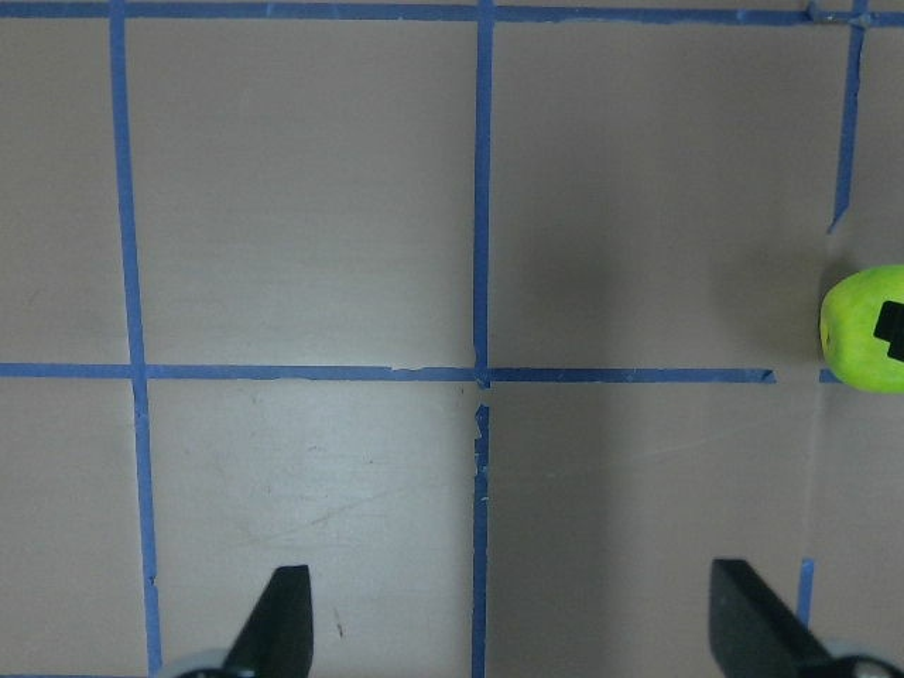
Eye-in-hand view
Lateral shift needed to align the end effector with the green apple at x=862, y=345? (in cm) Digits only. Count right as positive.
23.4
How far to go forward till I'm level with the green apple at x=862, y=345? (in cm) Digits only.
24.6
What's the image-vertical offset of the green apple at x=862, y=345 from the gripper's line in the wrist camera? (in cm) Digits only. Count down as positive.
-2.8
